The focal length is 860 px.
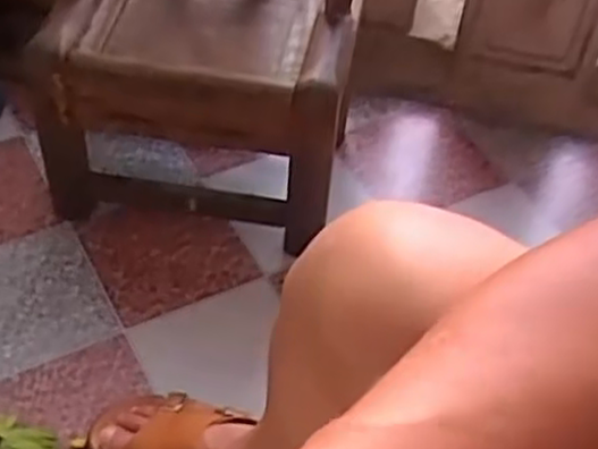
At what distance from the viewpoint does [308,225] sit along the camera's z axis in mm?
1078

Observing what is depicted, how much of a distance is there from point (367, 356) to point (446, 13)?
94.9 centimetres

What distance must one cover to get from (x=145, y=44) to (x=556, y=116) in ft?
1.971

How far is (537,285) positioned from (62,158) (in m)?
0.791

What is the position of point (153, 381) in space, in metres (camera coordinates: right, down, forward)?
(-0.160, 0.173, 0.925)

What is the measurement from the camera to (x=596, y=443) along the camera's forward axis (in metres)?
0.350

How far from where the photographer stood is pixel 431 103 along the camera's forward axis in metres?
1.275

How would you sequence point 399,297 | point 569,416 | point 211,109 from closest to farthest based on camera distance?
1. point 569,416
2. point 399,297
3. point 211,109

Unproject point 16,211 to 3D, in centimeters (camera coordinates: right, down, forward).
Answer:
(-36.7, -1.6, 110.2)

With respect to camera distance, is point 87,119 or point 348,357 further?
point 87,119

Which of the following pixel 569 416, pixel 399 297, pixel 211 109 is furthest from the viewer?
pixel 211 109

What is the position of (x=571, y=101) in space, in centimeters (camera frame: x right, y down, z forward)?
(37.6, -16.7, 123.4)

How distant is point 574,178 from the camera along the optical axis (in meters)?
1.183

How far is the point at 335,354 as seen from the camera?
0.443m

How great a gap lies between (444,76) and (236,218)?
38.8 cm

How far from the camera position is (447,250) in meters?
0.439

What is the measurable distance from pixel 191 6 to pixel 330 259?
669 millimetres

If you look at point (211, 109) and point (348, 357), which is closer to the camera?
point (348, 357)

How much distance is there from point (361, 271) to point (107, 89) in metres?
0.585

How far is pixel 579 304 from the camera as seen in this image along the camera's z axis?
0.357 metres

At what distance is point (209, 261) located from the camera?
1053 millimetres

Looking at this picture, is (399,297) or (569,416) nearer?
(569,416)

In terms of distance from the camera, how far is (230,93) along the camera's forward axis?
923 mm
